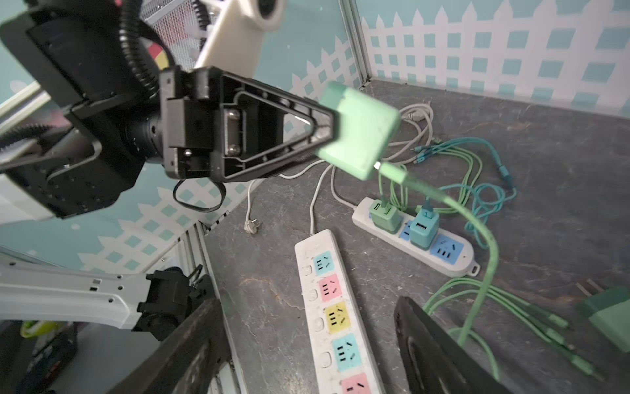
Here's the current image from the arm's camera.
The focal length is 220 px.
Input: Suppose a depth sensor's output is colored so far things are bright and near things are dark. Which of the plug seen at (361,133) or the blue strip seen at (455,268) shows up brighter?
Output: the blue strip
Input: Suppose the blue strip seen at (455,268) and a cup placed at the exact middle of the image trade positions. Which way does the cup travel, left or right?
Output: right
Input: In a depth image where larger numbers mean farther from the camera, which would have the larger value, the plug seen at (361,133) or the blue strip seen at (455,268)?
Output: the blue strip
